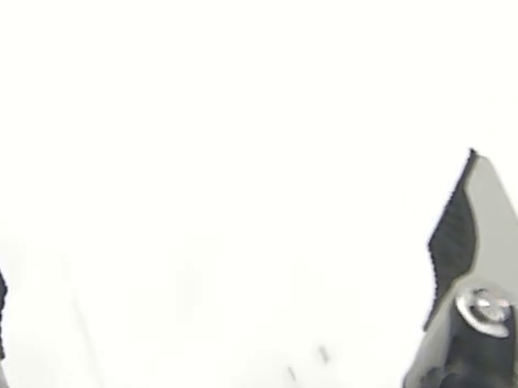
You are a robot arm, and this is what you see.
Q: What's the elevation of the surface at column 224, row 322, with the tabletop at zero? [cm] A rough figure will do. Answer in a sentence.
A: It's 0 centimetres up.
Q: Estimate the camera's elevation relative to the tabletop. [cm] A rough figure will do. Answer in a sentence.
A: The camera is at 32 centimetres.
